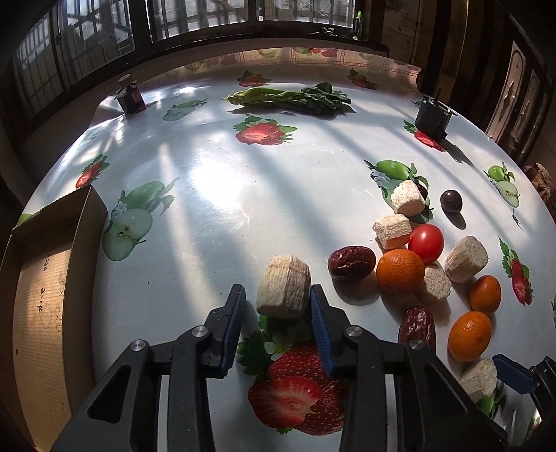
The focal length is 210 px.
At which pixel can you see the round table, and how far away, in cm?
(215, 195), 17.6 cm

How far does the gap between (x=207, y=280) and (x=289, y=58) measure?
1.686 feet

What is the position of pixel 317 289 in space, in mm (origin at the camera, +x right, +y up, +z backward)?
(22, -30, -112)

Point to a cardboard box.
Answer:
[45, 278]

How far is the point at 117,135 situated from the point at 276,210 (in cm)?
35.8

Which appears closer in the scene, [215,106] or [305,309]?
[305,309]

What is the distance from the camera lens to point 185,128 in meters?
0.258

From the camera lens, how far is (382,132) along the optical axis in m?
0.248

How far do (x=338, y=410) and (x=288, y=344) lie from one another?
0.052 m

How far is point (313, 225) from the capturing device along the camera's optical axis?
0.514ft

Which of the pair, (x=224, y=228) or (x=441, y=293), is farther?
(x=224, y=228)

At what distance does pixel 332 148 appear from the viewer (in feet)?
0.709

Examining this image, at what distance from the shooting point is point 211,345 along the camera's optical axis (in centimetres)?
7.2

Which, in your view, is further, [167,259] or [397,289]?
[167,259]

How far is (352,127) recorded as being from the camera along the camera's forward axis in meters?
0.251

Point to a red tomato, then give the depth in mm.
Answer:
[426,243], 119 mm

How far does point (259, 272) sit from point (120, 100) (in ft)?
1.701

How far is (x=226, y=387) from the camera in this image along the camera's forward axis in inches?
3.74

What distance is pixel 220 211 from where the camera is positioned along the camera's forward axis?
16.5cm

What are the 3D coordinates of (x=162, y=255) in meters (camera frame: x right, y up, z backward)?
(-0.086, -0.015, -0.143)

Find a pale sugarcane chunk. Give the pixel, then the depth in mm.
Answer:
[283,287], 108 mm

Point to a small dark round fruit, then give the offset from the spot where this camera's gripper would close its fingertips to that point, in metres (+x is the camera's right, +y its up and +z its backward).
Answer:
(450, 201), offset (0.169, 0.067, -0.025)
